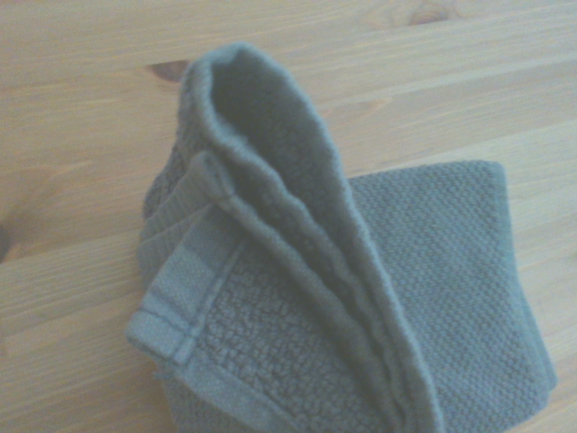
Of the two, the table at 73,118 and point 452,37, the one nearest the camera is the table at 73,118.
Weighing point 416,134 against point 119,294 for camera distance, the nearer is point 119,294.
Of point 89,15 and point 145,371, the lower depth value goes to point 145,371.
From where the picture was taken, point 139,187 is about 304 mm away.
